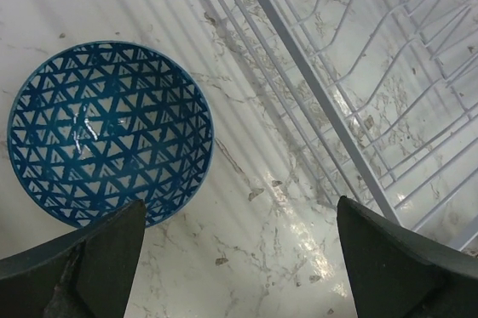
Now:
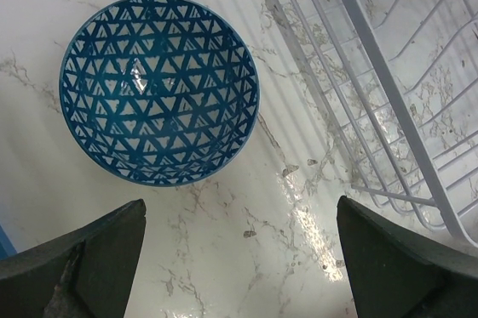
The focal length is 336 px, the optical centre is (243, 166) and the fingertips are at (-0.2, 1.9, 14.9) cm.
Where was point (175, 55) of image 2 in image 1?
[128, 94]
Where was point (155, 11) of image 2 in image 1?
[101, 56]
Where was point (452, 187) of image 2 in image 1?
[414, 193]
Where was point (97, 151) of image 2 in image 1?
[54, 205]
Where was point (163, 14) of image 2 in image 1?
[110, 58]
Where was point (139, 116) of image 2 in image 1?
[98, 158]
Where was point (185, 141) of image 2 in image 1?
[147, 178]
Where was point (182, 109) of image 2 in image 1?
[141, 146]
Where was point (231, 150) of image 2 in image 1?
[190, 188]
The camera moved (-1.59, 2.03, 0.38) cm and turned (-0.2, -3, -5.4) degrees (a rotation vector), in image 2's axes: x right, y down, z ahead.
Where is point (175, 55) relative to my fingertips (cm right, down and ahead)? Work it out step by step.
In image 1: (128, 94)
Lens distortion: small
With the camera's turn undone = (128, 94) rotated by (0.2, 3, 5.4) degrees = (154, 84)
Shift in y = 84 - 55 = 29 px
Pixels from centre = 84 - 166 = -82 px
Depth = (focal length * move down - pixels from centre * move ahead) / shift = (336 * 2.03 - (-82) * 0.38) / 29 = (682.08 - (-31.16)) / 29 = 713.24 / 29 = 24.6 cm
Right of the camera = (x - centre x) * depth / focal length = (175 - 243) * 24.6 / 336 = -5.0 cm
Down from the camera = (y - centre y) * depth / focal length = (55 - 166) * 24.6 / 336 = -8.1 cm
From the fingertips = (right, down, depth) - fingertips = (-5.0, -8.1, 24.6) - (-0.2, 1.9, 14.9) = (-4.8, -10.0, 9.7) cm
Between the fingers? no
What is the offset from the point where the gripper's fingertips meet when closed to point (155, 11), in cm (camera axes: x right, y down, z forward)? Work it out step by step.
In image 1: (101, 56)
Lens distortion: small
With the camera's turn undone = (101, 56) rotated by (0.2, 3, 5.4) degrees = (132, 45)
Shift in y = 45 - 11 = 34 px
Pixels from centre = 45 - 166 = -121 px
Depth = (focal length * move down - pixels from centre * move ahead) / shift = (336 * 2.03 - (-121) * 0.38) / 34 = (682.08 - (-45.98)) / 34 = 728.06 / 34 = 21.4 cm
Right of the camera: about -5.7 cm
Down from the camera: about -10.0 cm
From the fingertips = (right, down, depth) - fingertips = (-5.7, -10.0, 21.4) - (-0.2, 1.9, 14.9) = (-5.5, -11.9, 6.5) cm
Between the fingers? no
